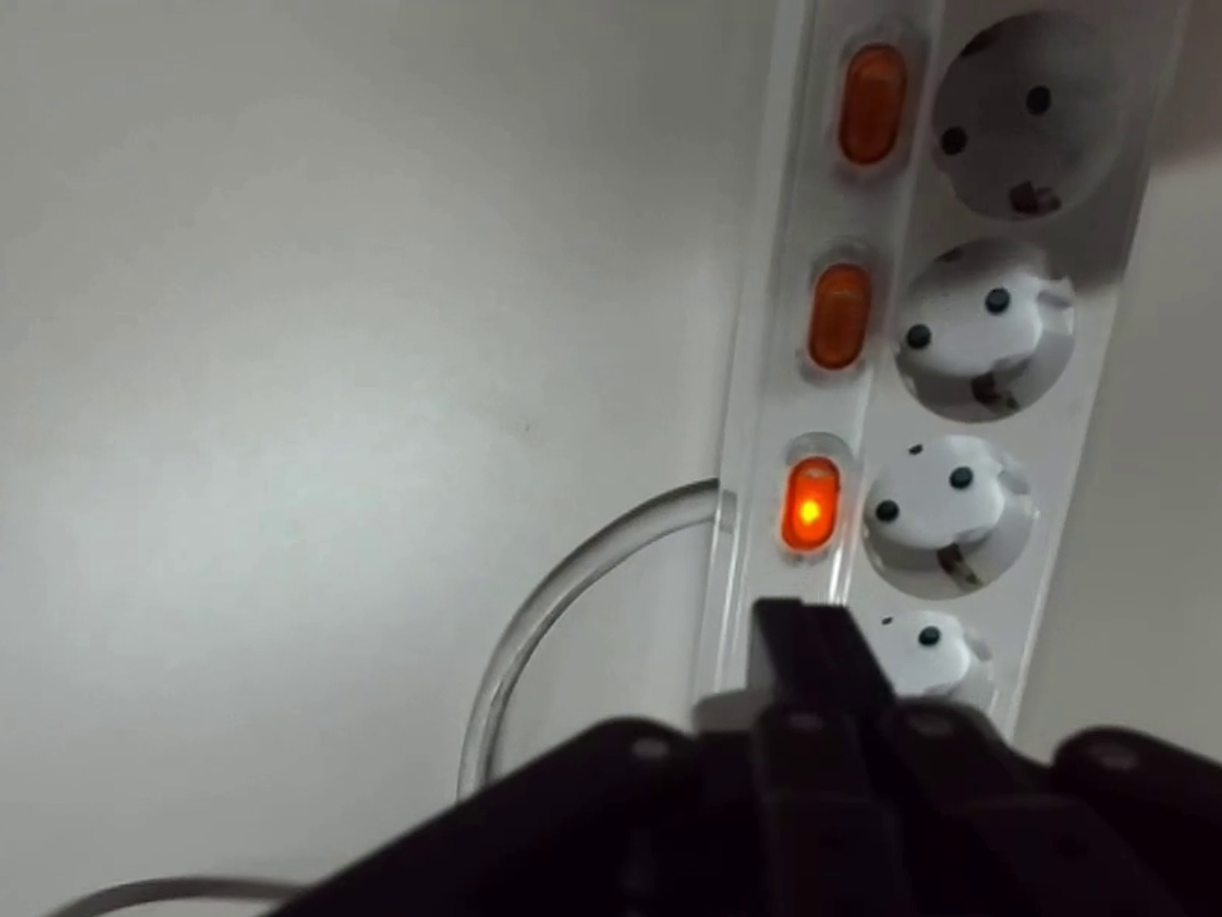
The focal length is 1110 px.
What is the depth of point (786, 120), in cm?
22.7
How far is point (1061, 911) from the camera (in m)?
0.09
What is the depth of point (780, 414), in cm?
24.6
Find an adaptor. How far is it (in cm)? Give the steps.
Location: (905, 434)
Edge pixels: (740, 317), (1102, 365)
Size in pixels = sqrt((1102 - 740)^2 + (365 - 317)^2) = 365 px
Actual size: about 7.9 cm
Depth = focal length * actual size / size in pixels = 1110 * 7.9 / 365 = 24.0 cm
